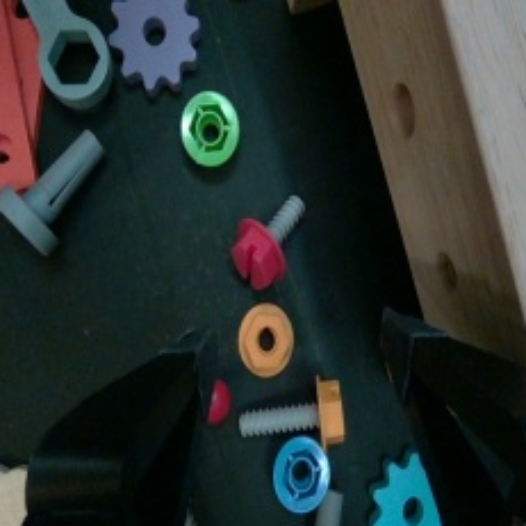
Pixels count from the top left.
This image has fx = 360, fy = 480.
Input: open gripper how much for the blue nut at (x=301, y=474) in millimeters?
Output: Measured across, the blue nut at (x=301, y=474) comes to 33 mm.
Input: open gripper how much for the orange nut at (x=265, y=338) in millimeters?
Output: Measured across, the orange nut at (x=265, y=338) comes to 32 mm.
